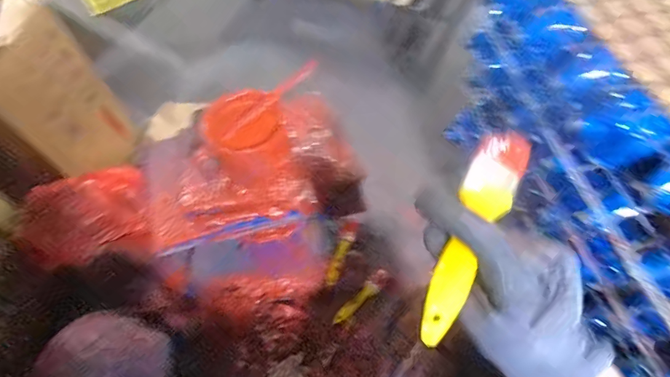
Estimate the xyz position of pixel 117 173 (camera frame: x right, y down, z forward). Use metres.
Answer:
(-0.451, -0.031, 0.827)

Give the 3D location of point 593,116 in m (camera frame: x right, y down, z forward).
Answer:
(0.318, -0.089, 0.495)

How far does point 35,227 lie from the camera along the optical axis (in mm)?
799

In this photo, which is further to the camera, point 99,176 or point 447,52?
point 447,52

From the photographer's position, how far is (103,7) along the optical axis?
7.469ft

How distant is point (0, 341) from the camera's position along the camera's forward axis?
71.8cm

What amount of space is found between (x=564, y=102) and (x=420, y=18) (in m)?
1.051

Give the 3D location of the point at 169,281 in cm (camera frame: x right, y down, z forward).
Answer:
(-36.6, 20.6, 88.5)

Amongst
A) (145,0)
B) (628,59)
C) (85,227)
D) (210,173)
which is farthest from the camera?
(145,0)

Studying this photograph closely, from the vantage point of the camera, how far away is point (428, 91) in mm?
1407

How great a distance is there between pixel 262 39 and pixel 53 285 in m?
1.335

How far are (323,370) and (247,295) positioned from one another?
0.230 meters

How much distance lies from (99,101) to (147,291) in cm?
56.5

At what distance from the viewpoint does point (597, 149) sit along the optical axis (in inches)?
19.61

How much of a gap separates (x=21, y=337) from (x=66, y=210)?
0.254 m

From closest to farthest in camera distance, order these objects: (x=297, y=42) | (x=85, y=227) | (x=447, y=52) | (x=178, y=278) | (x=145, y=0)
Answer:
(x=85, y=227) < (x=178, y=278) < (x=447, y=52) < (x=297, y=42) < (x=145, y=0)

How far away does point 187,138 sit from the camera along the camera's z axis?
2.540 ft

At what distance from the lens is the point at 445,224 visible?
0.860ft

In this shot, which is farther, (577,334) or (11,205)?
(11,205)

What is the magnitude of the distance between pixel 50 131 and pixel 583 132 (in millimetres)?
1072

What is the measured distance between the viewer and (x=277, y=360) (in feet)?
2.751

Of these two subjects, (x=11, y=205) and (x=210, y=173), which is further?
(x=11, y=205)

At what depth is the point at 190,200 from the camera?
0.706 meters
